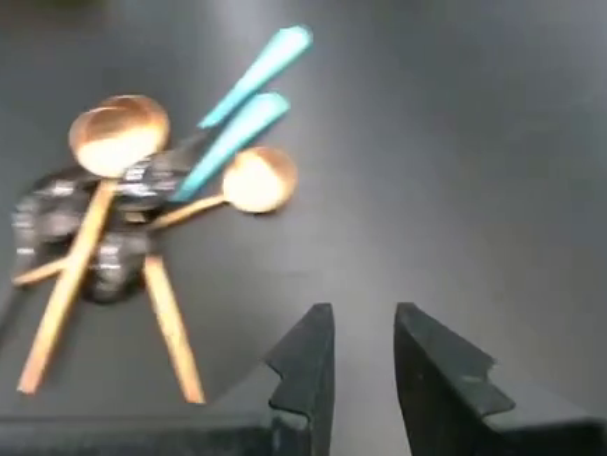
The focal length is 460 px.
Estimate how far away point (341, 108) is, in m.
0.31
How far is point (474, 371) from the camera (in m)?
0.07
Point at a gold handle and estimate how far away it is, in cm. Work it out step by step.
Location: (161, 293)
Endpoints: (149, 256), (198, 403)
Span in pixels = √((198 - 149)² + (403 - 256)²) = 155 px
Actual span ≈ 9.1 cm
Depth = focal length × actual span / span in pixels = 460 × 9.1 / 155 = 27.0 cm
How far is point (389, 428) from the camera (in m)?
0.27
